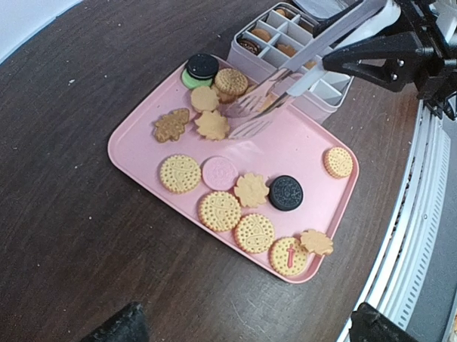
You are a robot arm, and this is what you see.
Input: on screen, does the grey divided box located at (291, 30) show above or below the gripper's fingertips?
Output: The grey divided box located at (291, 30) appears above the gripper's fingertips in the image.
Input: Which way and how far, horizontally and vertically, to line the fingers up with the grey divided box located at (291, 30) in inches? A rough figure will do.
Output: About 3 in to the right and 7 in up.
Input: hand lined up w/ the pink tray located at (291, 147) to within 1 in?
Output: no
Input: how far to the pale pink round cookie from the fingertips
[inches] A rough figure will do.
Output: 9 in from the fingertips.
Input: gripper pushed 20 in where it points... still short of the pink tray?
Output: no
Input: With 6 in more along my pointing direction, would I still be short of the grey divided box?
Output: yes
